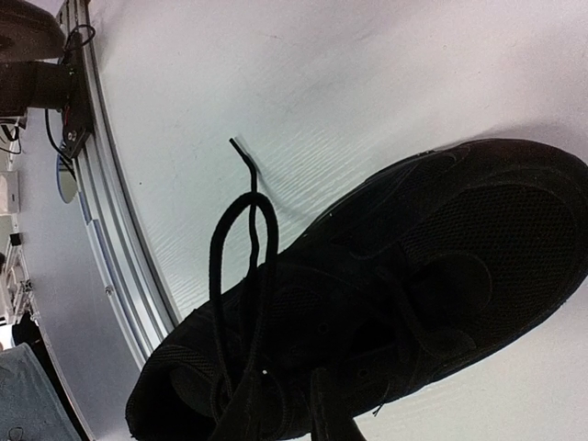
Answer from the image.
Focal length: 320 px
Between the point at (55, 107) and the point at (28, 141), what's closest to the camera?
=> point at (55, 107)
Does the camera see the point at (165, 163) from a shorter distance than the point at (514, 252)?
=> No
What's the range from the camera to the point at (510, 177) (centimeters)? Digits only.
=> 9.5
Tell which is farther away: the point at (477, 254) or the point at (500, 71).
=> point at (500, 71)
